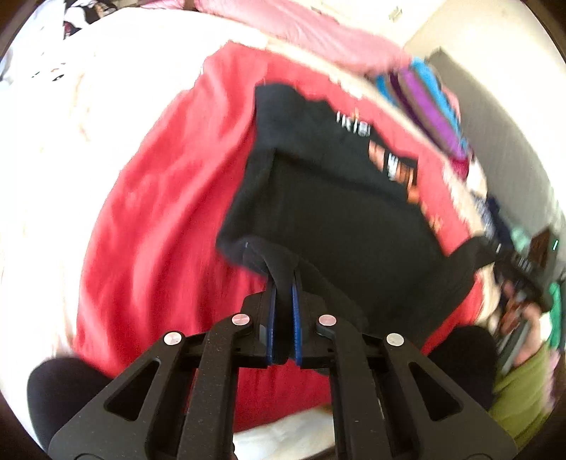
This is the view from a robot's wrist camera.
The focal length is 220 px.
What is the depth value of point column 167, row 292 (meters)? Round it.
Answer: 0.15 m
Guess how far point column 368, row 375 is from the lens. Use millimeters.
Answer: 48 mm
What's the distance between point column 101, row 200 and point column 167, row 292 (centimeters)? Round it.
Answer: 12 cm
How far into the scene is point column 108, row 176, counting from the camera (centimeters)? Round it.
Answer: 17 cm
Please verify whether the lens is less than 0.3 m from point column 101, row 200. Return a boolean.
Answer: True
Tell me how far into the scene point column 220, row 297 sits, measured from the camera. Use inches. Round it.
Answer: 7 in
